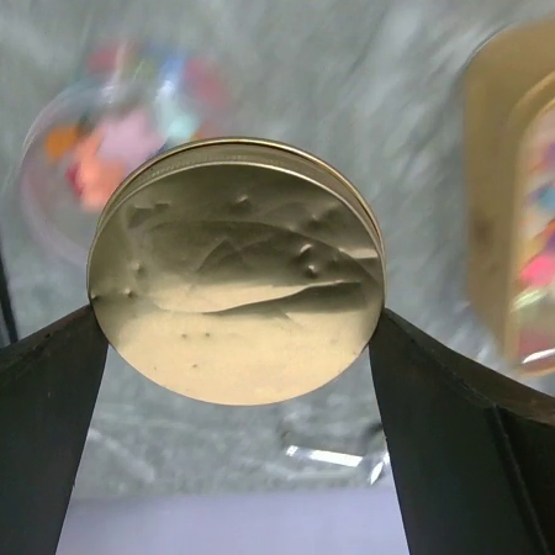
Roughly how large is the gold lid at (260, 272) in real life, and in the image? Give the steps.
Real size ≈ 7.8 cm
Endpoints: (88, 272), (384, 272)
Size in the image = 384 - 88 = 296 px
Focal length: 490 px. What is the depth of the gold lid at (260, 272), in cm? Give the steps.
Distance from the camera = focal length * real size / size in the image = 490 * 7.8 / 296 = 12.9 cm
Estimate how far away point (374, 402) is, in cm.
38.4
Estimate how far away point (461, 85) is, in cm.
22.0
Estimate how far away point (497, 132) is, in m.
0.20
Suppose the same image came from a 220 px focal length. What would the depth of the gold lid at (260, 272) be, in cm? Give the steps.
Distance from the camera = focal length * real size / size in the image = 220 * 7.8 / 296 = 5.8 cm
